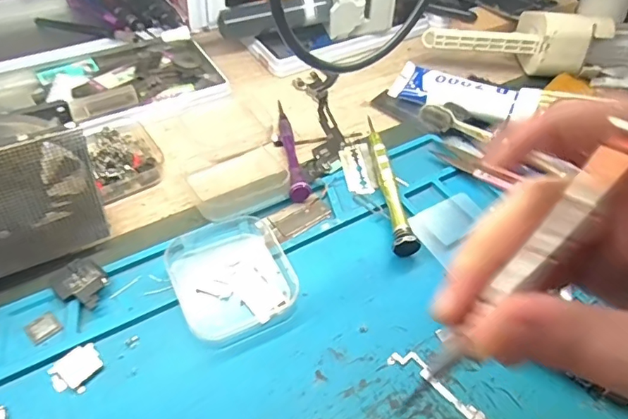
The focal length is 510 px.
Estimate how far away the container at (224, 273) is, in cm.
28.7
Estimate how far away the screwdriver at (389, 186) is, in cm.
34.2
